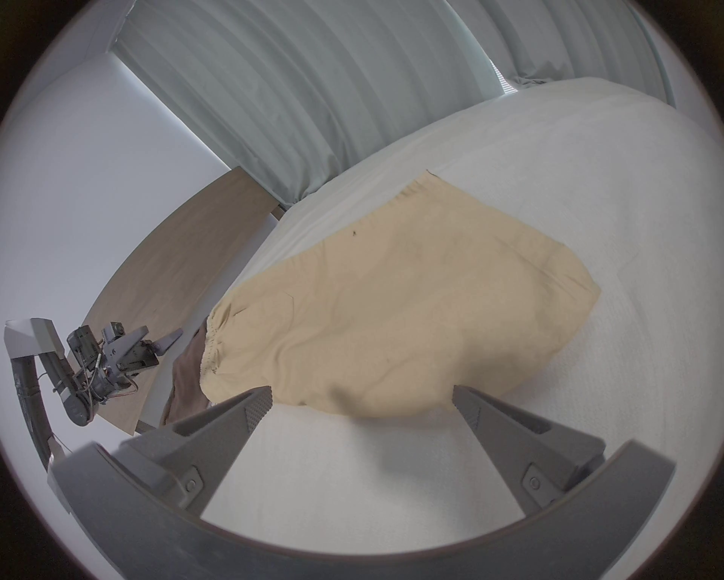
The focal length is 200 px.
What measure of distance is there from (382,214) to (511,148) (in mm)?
248

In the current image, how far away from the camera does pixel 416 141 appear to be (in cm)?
57.1

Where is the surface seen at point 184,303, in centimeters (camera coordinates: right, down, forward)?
(-78.6, 5.5, 68.6)

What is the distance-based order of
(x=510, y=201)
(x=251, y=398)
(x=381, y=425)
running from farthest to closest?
(x=510, y=201) → (x=381, y=425) → (x=251, y=398)

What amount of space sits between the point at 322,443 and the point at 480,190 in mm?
316

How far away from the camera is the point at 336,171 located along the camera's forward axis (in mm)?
1018

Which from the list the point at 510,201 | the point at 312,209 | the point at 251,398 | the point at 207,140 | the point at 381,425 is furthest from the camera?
the point at 207,140

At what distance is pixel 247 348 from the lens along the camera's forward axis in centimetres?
27.1

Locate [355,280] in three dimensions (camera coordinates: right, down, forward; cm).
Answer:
(-0.7, -1.2, 23.2)

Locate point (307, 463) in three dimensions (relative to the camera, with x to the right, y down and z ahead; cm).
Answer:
(-4.5, 14.6, 12.9)

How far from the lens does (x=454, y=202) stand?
0.610 ft

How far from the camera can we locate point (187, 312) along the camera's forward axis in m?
0.689

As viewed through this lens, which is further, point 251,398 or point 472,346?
point 472,346

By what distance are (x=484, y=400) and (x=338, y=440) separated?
119 millimetres

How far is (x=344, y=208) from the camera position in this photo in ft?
1.566

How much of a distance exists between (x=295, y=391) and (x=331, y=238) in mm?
214

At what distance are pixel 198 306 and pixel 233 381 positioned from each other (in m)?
0.786

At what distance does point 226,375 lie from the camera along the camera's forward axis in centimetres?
23.5

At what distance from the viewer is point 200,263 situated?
78.1cm

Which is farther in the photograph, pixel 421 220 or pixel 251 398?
pixel 421 220

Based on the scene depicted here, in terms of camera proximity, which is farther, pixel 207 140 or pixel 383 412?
pixel 207 140

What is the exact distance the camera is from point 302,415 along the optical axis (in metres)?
0.166

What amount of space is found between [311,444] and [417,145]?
72.8cm
